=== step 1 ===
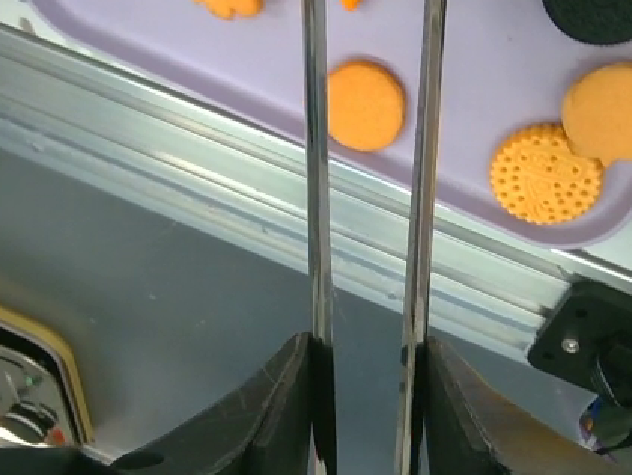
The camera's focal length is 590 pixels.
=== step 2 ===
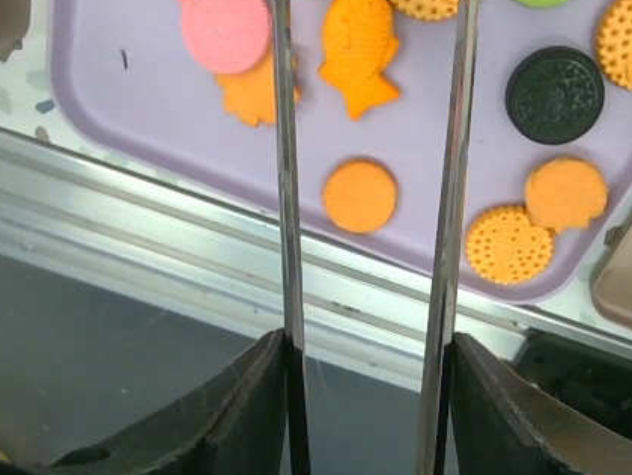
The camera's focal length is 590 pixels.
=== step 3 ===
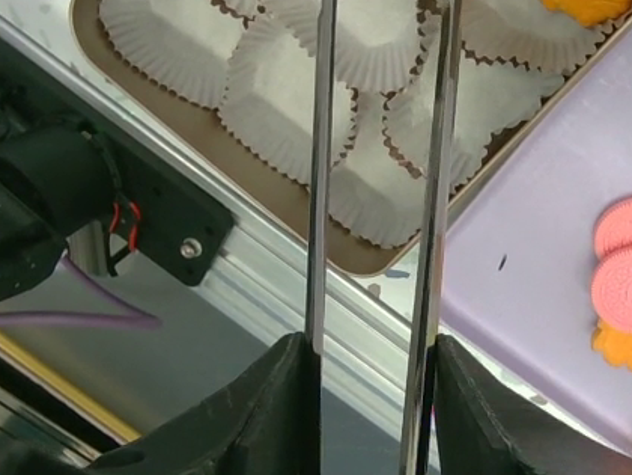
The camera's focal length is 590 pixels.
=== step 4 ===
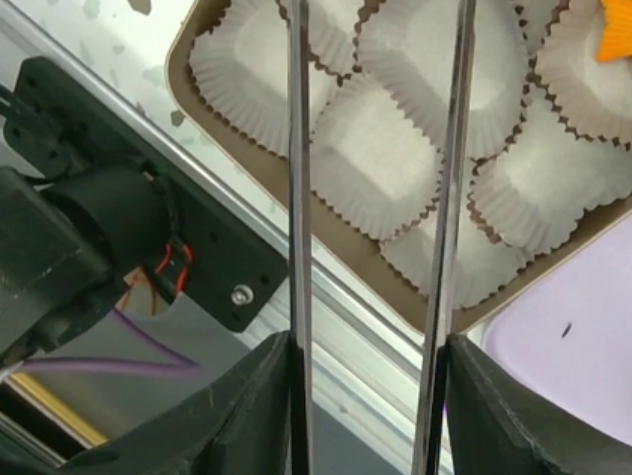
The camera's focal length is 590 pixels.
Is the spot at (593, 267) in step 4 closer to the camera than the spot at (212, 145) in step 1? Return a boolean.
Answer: True
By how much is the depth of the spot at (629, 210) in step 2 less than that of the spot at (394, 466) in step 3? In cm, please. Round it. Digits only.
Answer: 11
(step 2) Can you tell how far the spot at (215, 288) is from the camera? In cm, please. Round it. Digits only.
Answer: 39
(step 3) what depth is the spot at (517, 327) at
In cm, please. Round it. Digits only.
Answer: 32
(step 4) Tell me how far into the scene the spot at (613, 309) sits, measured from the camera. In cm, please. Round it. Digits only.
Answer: 29
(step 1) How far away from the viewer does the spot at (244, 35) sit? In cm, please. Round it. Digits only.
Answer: 28
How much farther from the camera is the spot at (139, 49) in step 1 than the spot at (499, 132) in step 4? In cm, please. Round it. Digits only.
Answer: 5
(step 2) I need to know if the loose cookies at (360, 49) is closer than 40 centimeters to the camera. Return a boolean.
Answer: True
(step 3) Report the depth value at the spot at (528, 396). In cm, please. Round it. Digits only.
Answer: 35
